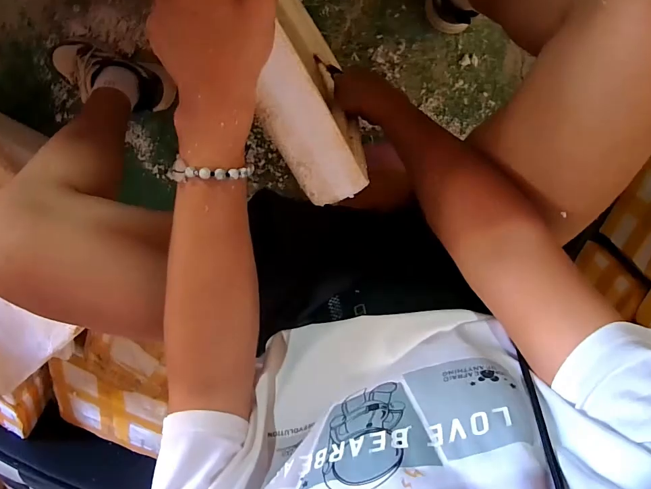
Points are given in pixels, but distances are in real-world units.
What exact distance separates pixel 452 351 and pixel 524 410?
0.280 feet

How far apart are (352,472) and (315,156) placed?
239mm

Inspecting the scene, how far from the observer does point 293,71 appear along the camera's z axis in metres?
0.29

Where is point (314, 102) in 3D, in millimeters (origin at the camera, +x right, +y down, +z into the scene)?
(-8, -109, 306)

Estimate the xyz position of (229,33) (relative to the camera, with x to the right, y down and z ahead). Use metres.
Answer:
(-0.063, -0.138, 0.243)

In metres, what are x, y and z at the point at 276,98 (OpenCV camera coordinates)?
(-0.038, -0.113, 0.307)

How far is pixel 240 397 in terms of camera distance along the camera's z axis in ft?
1.12

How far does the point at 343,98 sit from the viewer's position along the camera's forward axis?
524 millimetres

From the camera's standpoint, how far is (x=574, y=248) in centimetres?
87.8

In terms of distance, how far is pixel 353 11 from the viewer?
64.8 centimetres

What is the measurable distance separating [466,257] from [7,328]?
71.2cm

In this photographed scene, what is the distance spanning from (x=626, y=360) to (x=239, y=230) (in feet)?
0.96

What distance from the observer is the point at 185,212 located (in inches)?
11.71

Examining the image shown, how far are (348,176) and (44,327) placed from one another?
561 mm

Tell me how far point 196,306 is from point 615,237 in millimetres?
941

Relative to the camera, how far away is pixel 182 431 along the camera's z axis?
11.93 inches

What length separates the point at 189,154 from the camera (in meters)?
0.28

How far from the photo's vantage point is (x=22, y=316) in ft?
1.79
